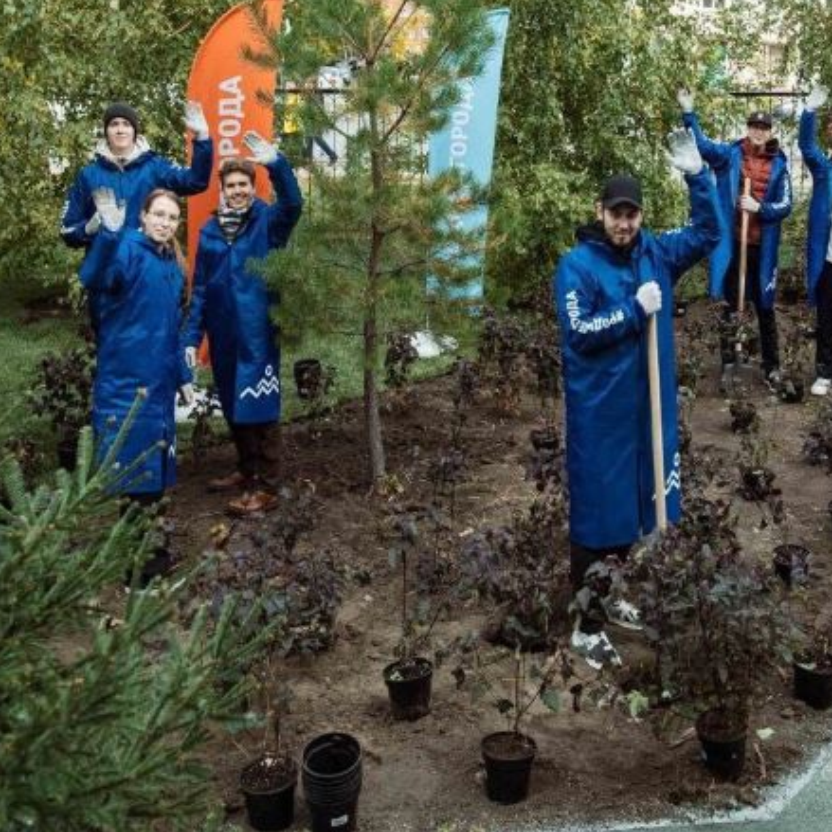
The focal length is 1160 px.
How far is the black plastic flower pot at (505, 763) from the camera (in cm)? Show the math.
Edges: (507, 730), (507, 805)
Real size: about 25.9 cm
Size in the image = 805 - 730 = 75 px
Distance from the camera = focal length * real size / size in the image = 1160 * 25.9 / 75 = 400.6 cm
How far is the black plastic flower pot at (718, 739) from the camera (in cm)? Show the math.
Edges: (722, 706), (722, 780)
Real size: about 26.3 cm
Size in the image = 780 - 706 = 74 px
Distance from the camera = focal length * real size / size in the image = 1160 * 26.3 / 74 = 412.3 cm
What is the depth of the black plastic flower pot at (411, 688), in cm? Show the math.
Edges: (408, 656), (408, 721)
Real size: about 25.2 cm
Size in the image = 721 - 656 = 65 px
Distance from the camera = focal length * real size / size in the image = 1160 * 25.2 / 65 = 449.7 cm
